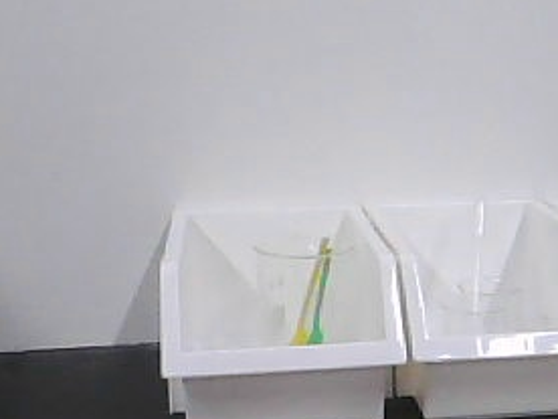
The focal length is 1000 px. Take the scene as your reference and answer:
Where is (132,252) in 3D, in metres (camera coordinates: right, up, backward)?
(-0.117, -0.035, -0.826)

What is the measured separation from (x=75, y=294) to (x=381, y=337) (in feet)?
0.987

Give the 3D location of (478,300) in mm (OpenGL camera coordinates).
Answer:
(169, -78, -837)

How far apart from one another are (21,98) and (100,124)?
0.060 metres

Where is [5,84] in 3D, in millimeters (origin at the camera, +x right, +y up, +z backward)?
(-204, 93, -795)

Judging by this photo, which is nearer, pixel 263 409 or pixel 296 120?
pixel 263 409

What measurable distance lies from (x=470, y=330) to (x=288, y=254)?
0.163 meters

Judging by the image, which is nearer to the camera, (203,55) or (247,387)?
(247,387)

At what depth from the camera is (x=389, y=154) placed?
82.7 cm

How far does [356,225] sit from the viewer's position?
0.771 metres

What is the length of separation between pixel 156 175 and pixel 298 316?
6.49 inches

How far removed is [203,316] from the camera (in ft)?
2.363

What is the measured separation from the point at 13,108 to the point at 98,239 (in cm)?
11.8

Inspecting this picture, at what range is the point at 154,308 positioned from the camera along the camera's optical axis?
0.836 metres

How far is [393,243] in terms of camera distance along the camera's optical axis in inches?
28.08

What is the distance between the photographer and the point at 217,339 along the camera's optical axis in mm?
768

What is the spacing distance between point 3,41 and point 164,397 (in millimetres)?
295

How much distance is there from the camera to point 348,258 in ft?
2.359

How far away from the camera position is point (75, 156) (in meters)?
0.809

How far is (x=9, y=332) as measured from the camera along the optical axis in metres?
0.831
